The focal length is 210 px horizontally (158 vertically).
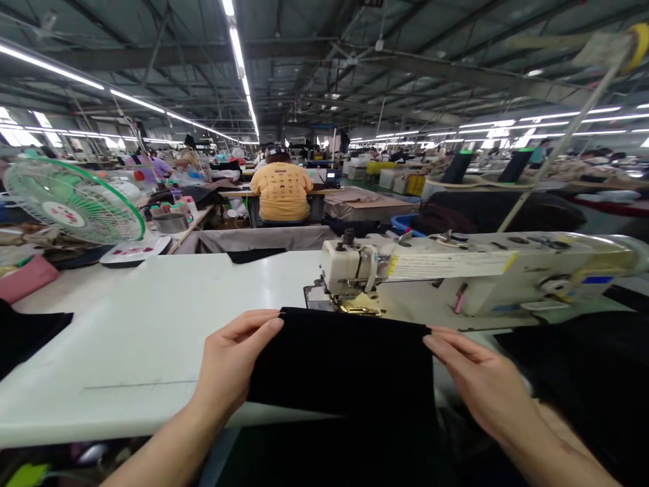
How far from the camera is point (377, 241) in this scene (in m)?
0.394

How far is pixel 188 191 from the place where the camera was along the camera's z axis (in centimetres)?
127.4

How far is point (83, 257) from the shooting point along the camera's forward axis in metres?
0.653

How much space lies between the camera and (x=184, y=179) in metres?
2.112

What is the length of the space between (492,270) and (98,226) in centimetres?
100.1

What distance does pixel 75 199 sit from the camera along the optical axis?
47.2 centimetres

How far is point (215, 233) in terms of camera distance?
3.301ft

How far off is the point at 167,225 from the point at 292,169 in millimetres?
984

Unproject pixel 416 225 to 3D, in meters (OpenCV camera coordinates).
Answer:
(0.554, -0.150, 1.368)

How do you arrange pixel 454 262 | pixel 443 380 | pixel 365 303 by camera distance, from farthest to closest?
pixel 365 303 → pixel 454 262 → pixel 443 380

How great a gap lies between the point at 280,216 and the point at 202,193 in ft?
1.892

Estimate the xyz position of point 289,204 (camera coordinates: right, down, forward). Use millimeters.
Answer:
(-261, -386, 1532)

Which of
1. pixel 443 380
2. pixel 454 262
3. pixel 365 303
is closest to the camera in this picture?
pixel 443 380

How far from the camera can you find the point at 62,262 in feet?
2.057

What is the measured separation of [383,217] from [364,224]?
0.472 m

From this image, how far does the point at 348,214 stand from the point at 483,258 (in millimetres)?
1234

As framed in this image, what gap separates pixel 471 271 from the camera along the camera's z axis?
0.398m

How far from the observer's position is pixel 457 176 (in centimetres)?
62.9

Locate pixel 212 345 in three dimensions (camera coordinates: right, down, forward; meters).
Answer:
(-0.125, 0.150, 0.221)

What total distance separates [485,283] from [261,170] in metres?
1.559

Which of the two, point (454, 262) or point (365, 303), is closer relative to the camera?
point (454, 262)
